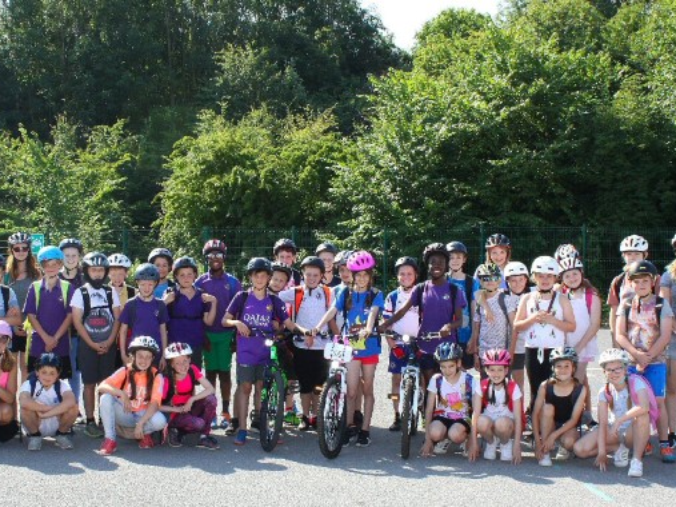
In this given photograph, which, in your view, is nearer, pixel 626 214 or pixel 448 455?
pixel 448 455

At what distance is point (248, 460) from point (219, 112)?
35.8m

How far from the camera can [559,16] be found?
128ft

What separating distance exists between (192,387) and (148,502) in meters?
2.10

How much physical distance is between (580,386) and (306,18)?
4399cm

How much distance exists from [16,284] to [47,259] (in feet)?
2.90

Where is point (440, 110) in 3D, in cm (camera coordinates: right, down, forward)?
(268, -375, 2457)

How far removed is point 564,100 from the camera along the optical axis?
948 inches

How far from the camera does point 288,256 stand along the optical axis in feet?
34.2

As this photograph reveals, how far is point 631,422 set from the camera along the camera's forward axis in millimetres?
8091

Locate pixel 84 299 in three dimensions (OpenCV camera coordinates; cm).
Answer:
(-249, 45, 918)

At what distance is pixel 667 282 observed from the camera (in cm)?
892

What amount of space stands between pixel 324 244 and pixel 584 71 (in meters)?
16.5

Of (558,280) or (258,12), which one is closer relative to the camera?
(558,280)

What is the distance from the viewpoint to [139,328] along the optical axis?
30.0ft

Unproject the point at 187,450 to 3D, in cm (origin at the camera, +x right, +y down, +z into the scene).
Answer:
(-138, 180, 856)

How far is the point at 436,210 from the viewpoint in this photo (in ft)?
76.0

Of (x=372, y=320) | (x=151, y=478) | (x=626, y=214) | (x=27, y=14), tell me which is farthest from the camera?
(x=27, y=14)

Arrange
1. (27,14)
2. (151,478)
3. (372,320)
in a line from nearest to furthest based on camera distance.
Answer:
(151,478)
(372,320)
(27,14)

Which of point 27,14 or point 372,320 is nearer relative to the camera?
point 372,320

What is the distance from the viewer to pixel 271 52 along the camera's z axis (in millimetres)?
46631

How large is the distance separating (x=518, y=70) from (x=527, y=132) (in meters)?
1.63

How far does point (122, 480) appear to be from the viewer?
7413mm
